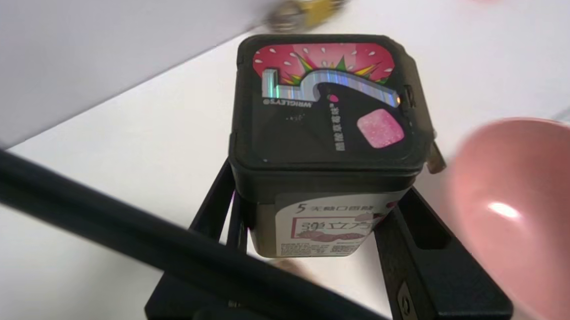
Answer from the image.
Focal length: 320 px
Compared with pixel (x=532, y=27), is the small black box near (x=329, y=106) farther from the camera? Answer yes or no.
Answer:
No.
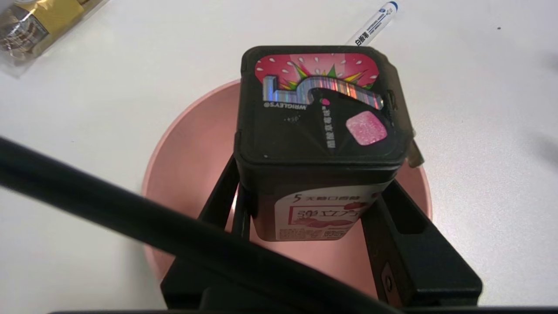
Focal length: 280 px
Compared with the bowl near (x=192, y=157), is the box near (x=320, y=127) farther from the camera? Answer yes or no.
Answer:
No.
